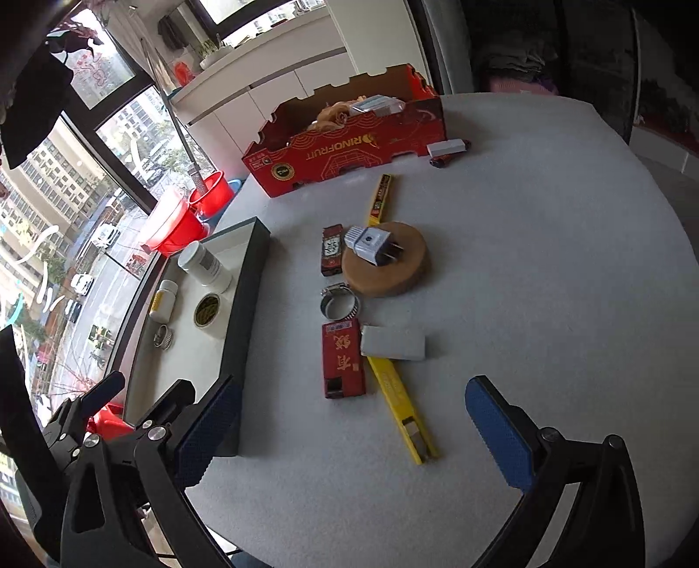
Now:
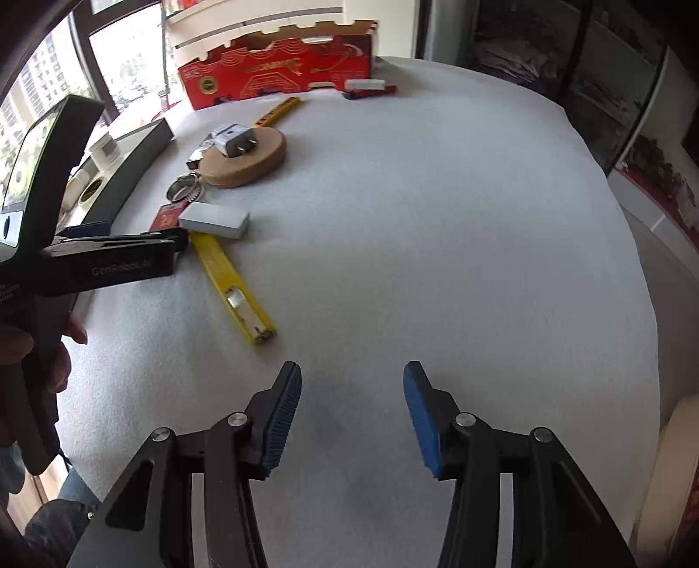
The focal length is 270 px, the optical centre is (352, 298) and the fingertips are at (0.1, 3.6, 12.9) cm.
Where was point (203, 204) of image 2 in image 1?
[379, 328]
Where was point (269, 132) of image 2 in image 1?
[406, 231]
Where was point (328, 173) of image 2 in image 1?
[479, 271]
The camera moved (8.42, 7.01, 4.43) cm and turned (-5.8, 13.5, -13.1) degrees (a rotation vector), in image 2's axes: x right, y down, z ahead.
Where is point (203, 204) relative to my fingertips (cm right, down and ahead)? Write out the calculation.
Same point in image 1: (379, 328)
Lens distortion: too large to triangulate
Depth ≈ 17.1 cm
Right of the camera ≈ -11.2 cm
Down from the camera ≈ -7.1 cm
Offset = (right, down, depth) - fingertips = (-11.2, -7.1, 17.1) - (0.1, 3.6, 12.9) = (-11.3, -10.7, 4.2) cm
Between the fingers? no
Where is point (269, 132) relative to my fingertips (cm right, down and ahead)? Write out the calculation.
Same point in image 1: (406, 231)
Lens distortion: too large to triangulate
Depth ≈ 21.2 cm
Right of the camera ≈ -7.9 cm
Down from the camera ≈ -15.8 cm
Offset = (right, down, depth) - fingertips = (-7.9, -15.8, 21.2) - (0.1, 3.6, 12.9) = (-8.0, -19.4, 8.3) cm
Between the fingers? no
